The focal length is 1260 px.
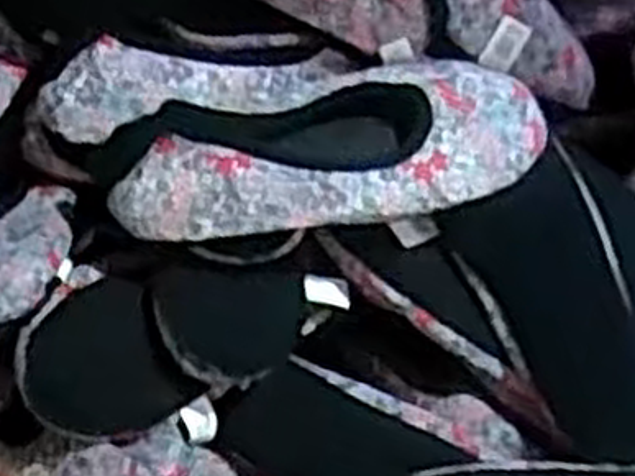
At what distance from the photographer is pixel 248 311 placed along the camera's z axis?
2.447ft

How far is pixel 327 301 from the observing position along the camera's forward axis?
78.2cm

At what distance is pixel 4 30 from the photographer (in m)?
0.777

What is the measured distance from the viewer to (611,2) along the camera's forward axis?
932 millimetres

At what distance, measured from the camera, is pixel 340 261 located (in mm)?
781

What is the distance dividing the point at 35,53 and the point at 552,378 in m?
0.373

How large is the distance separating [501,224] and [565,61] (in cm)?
12.9

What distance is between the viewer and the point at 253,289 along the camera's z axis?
75.5 centimetres

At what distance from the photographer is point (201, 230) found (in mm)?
717

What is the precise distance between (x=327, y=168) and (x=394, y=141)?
44 millimetres

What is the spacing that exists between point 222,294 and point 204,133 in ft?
0.321

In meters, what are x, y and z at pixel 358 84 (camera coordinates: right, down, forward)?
(0.024, -0.092, 0.756)

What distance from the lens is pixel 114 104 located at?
743mm

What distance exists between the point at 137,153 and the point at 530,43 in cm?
28.3

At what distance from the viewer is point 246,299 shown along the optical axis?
2.462 ft

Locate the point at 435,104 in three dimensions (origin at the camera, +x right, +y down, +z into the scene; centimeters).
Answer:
(7.0, -7.9, 74.7)

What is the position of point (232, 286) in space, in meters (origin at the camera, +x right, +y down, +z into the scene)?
(-0.051, 0.029, 0.754)
